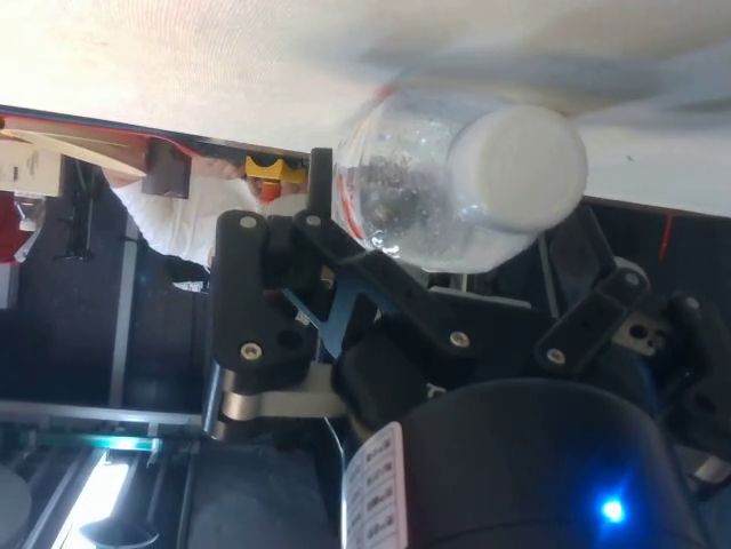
the spot at pixel x=86, y=277 camera depth (m) = 4.11
true distance the spot at pixel x=408, y=25 to the spot at pixel x=81, y=232 (m) = 4.15
the spot at pixel x=408, y=25 depth from viewpoint (m) = 0.17
the spot at pixel x=125, y=358 z-depth (m) = 4.31
the spot at pixel x=628, y=49 camera range (m) = 0.17
the spot at pixel x=649, y=236 camera range (m) = 1.29
